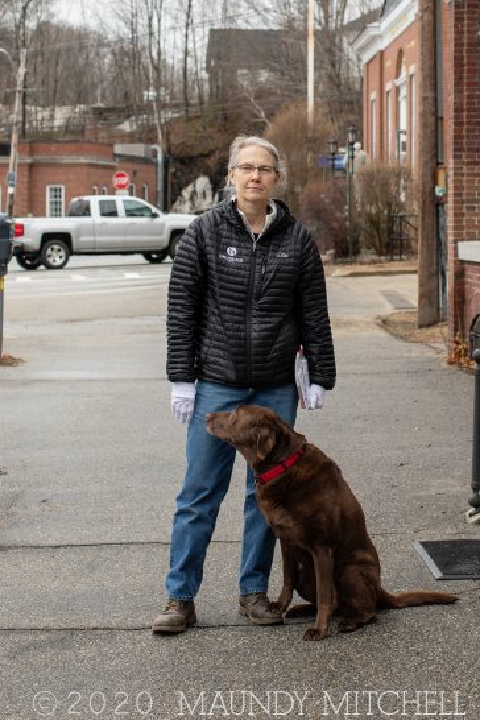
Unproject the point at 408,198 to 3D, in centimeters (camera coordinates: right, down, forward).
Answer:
(423, -407, 3313)

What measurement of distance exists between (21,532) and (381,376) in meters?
6.94

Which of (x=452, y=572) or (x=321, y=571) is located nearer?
(x=321, y=571)

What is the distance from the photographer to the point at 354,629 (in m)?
5.30

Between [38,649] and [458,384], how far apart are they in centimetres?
817

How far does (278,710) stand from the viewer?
445 centimetres

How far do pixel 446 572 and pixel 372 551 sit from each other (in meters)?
0.87

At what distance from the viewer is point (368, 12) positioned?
228 ft

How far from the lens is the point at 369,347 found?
1647 centimetres

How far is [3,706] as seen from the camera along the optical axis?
4.57m

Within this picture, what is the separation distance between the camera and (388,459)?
9069mm

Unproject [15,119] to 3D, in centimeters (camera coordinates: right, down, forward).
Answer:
(-1059, -1134, 6208)

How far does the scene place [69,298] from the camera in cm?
2609

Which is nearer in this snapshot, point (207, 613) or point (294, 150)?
point (207, 613)

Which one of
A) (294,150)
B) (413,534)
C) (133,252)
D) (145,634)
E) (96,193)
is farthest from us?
(96,193)

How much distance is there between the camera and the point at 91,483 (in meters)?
8.58

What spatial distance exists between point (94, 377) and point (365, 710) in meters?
10.1

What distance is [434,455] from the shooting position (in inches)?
361

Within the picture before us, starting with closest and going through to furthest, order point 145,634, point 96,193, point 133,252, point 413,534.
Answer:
1. point 145,634
2. point 413,534
3. point 133,252
4. point 96,193

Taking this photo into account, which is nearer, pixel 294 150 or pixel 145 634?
pixel 145 634

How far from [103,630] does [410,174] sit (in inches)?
1131

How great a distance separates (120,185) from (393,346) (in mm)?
48404

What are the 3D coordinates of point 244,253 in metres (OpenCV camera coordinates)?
(0.02, -0.43, 5.31)
